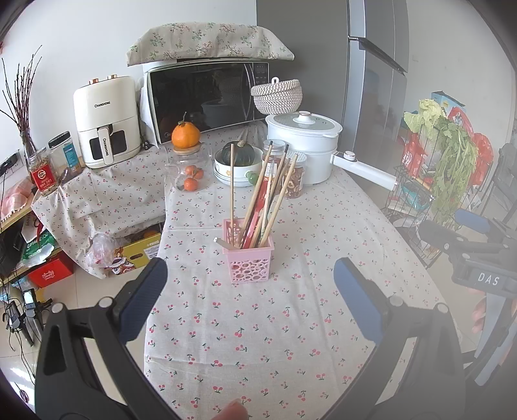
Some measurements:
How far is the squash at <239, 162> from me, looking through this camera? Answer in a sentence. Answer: Along the camera's viewing axis, the squash at <239, 162> is 558mm out.
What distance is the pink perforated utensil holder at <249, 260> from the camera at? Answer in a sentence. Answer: From the lens, the pink perforated utensil holder at <249, 260> is about 308mm away.
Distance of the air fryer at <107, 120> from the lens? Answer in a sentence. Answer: The air fryer at <107, 120> lies at roughly 461mm from the camera.
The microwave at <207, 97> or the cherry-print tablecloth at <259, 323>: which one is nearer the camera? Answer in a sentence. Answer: Weighing the microwave at <207, 97> against the cherry-print tablecloth at <259, 323> for camera distance, the nearer is the cherry-print tablecloth.
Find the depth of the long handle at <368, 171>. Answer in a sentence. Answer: The distance between the lens and the long handle at <368, 171> is 475mm.
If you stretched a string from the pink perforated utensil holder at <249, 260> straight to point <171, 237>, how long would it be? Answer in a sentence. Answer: A string stretched from the pink perforated utensil holder at <249, 260> to point <171, 237> would measure 218mm.
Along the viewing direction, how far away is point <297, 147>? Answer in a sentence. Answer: In camera coordinates, point <297, 147> has a depth of 505mm.
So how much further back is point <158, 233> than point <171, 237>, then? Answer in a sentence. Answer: Along the optical axis, point <158, 233> is offset behind point <171, 237> by 246mm.
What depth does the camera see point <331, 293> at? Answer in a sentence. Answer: The camera is separated from point <331, 293> by 319mm.
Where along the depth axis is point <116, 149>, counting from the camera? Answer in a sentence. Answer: The camera sees point <116, 149> at a depth of 527mm.
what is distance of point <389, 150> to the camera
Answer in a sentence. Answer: Measured from the camera, point <389, 150> is 1101mm away.
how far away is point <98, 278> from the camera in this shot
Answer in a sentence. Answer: Measured from the camera, point <98, 278> is 632mm away.
